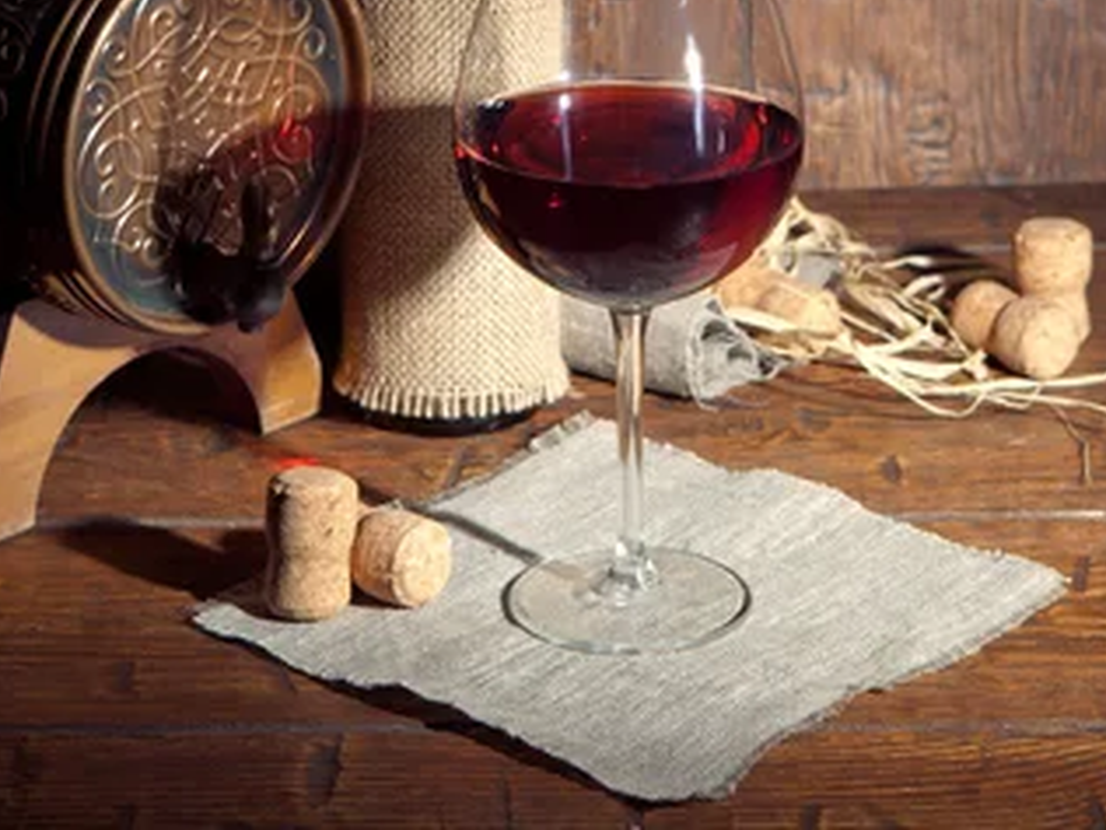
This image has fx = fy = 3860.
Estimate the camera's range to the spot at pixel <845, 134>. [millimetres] 1539 millimetres
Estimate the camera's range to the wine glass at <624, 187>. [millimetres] 1106 millimetres
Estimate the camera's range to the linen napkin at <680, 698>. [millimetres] 1101 millimetres
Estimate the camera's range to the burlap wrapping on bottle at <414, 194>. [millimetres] 1291 millimetres
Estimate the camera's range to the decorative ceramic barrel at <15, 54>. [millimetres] 1174 millimetres
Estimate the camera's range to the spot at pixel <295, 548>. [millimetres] 1144 millimetres
